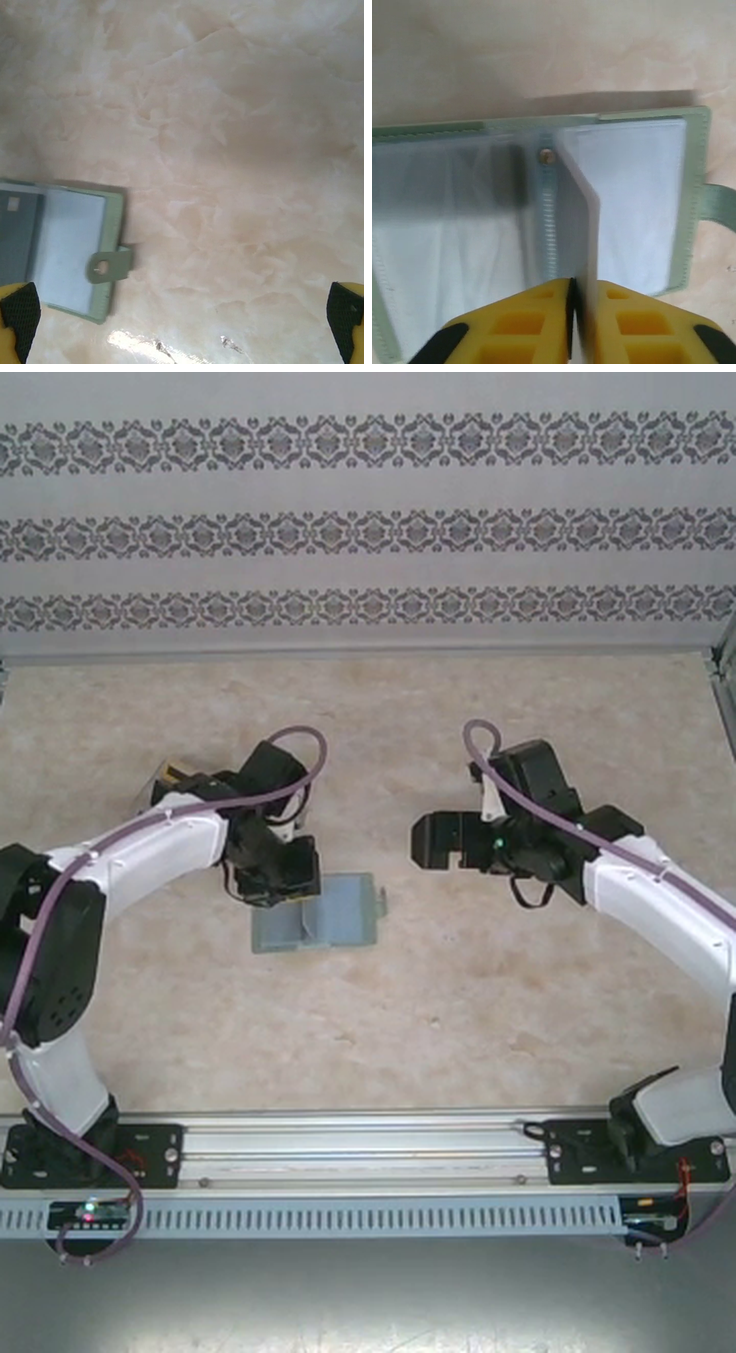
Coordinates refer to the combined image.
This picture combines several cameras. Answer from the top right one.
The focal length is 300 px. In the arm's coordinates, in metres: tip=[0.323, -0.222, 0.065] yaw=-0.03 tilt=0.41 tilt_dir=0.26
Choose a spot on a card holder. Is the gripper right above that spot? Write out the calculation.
Card holder: at (641, 194)
Where the gripper would land: (549, 239)
Error right in the image ≈ 0.047 m
Error up in the image ≈ 0.012 m
Image right, in the arm's axes = (cos(yaw), sin(yaw)) = (cos(-0.03), sin(-0.03)) = (1.000, -0.030)
Image up, in the arm's axes = (-sin(yaw), cos(yaw)) = (0.030, 1.000)
Move = error right * image right + error up * image up = 0.047 * (1.000, -0.030) + 0.012 * (0.030, 1.000) = (0.047, 0.011) m
Goal = tip + move = (0.323, -0.222) + (0.047, 0.011) = (0.370, -0.211) m
Distance to move = sqrt(0.047^2 + 0.011^2) = 0.048 m
Lined up (within 0.02 m)? 0.048 >= 0.02, so no
